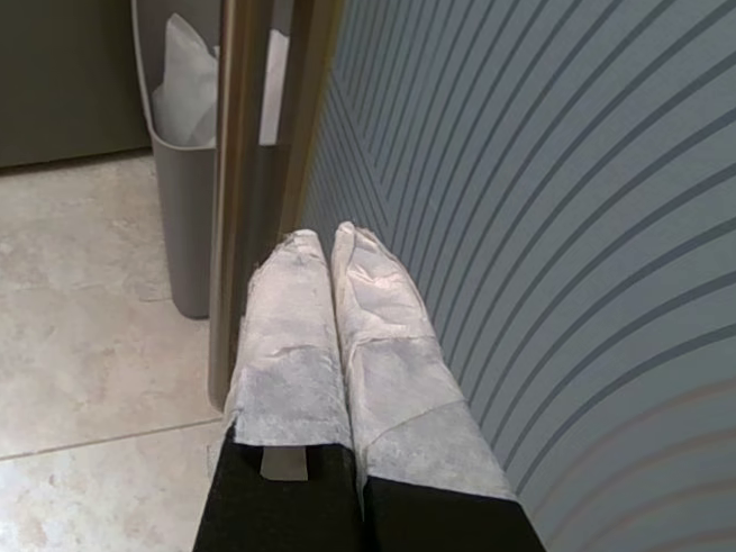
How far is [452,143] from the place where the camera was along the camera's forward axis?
313mm

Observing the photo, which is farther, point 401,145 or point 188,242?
point 188,242

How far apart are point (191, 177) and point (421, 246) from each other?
1.034 feet

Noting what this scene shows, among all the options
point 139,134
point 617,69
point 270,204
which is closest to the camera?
point 617,69

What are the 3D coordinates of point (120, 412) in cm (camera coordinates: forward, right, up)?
(74.3, -26.4, -14.5)

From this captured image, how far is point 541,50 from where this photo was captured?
0.250 m

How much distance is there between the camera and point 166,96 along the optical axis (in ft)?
2.348

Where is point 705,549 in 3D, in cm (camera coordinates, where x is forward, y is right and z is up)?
(22.1, 9.5, -7.8)

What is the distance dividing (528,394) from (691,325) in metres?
0.090

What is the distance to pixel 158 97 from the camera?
71.9 centimetres

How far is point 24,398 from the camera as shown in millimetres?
728

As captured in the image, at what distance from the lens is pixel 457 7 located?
0.957ft

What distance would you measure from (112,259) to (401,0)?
61.5cm

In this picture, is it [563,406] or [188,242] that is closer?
[563,406]

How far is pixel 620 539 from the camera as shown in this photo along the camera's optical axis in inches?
10.01

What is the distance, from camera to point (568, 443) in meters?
0.274

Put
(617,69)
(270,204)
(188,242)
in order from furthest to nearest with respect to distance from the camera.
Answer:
(188,242)
(270,204)
(617,69)

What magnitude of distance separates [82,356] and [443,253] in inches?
22.20

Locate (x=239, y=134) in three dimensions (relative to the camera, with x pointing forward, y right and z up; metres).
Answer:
(0.393, -0.071, 0.078)

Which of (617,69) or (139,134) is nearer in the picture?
(617,69)

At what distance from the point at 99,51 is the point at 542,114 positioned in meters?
0.659

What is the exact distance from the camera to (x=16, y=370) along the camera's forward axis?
0.744 metres

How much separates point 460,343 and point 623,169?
132 mm
